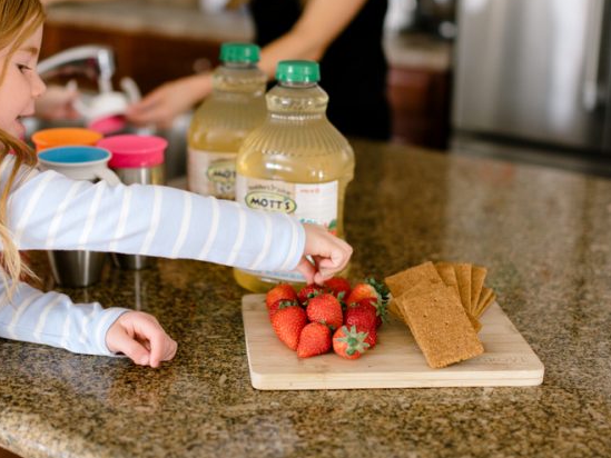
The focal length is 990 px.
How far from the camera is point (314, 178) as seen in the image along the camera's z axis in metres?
1.16

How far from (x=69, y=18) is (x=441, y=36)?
1.50 m

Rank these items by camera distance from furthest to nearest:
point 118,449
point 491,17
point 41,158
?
point 491,17 → point 41,158 → point 118,449

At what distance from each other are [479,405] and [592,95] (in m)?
2.04

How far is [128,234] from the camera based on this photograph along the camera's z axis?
39.0 inches

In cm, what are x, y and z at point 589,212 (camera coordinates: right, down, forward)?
(43, -3, 153)

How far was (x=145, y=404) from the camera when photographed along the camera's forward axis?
2.99ft

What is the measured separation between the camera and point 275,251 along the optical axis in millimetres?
1024

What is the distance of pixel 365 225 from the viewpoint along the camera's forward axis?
1.45 m

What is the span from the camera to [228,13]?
12.3 ft

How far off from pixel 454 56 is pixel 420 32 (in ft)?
1.21

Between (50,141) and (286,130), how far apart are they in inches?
14.2

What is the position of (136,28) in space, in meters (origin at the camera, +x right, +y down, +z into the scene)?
(-0.63, -0.75, 3.64)

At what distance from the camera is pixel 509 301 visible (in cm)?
118

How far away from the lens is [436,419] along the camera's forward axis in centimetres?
90

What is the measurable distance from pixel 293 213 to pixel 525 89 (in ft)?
6.37

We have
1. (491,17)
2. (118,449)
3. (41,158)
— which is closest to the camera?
(118,449)

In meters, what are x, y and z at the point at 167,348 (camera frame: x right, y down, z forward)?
(-0.14, 0.12, 0.99)

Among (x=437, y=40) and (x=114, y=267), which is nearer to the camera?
(x=114, y=267)

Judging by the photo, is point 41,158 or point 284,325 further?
point 41,158

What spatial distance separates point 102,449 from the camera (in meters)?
0.83

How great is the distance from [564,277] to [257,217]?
1.46 feet

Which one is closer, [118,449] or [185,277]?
[118,449]
